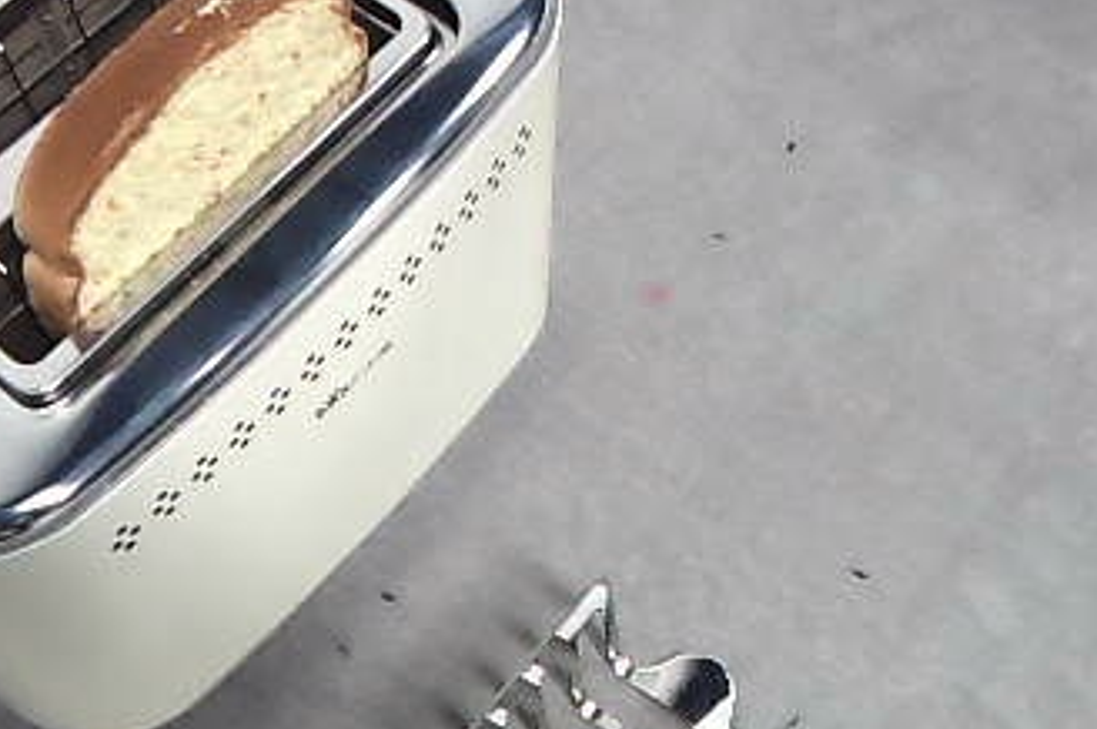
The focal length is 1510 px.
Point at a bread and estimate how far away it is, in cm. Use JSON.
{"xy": [242, 68], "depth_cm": 37.9}
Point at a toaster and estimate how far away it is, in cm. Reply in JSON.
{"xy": [95, 513], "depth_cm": 36.8}
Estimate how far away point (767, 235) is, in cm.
60.0
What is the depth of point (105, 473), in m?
0.363
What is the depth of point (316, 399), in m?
0.422
